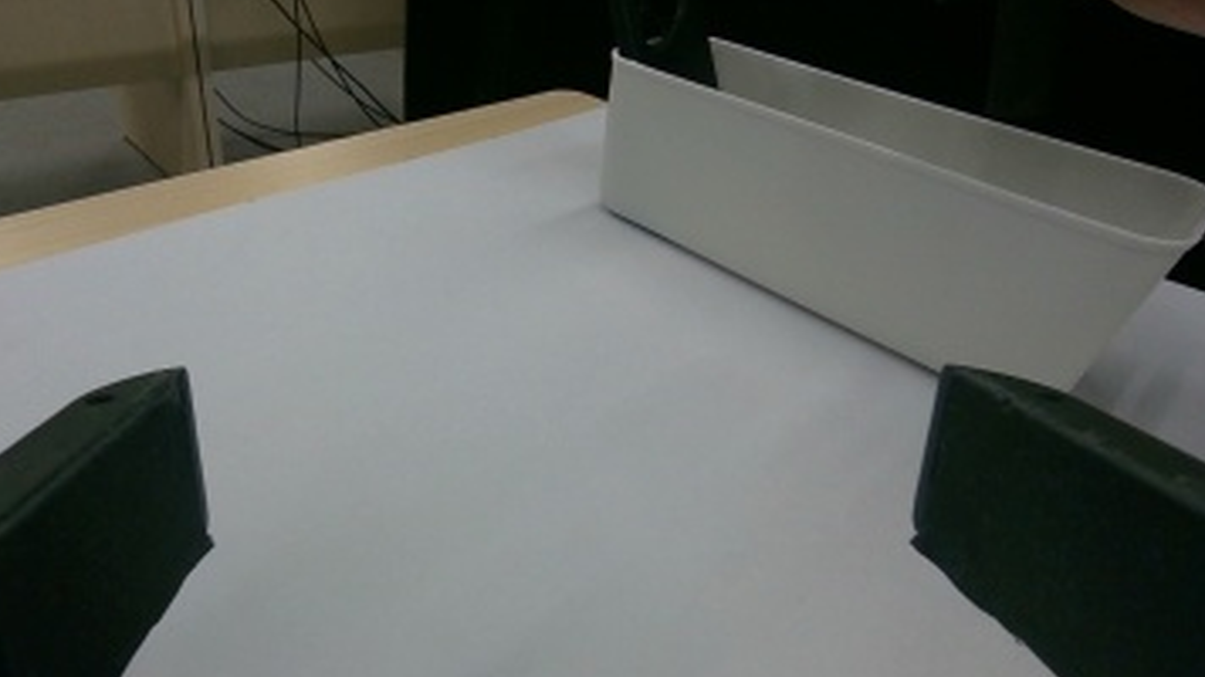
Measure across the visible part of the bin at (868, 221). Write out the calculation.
Actual size ≈ 25.9 cm
Edge pixels: (608, 140), (1144, 297)
Apparent size = sqrt((1144 - 608)^2 + (297 - 140)^2) = 559 px
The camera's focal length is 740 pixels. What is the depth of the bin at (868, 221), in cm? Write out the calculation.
Depth = focal length * actual size / apparent size = 740 * 25.9 / 559 = 34.3 cm
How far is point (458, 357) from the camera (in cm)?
33.8
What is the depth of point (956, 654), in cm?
23.7
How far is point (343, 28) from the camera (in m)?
1.75
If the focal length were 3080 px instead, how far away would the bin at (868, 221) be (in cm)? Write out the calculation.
Depth = focal length * actual size / apparent size = 3080 * 25.9 / 559 = 142.7 cm
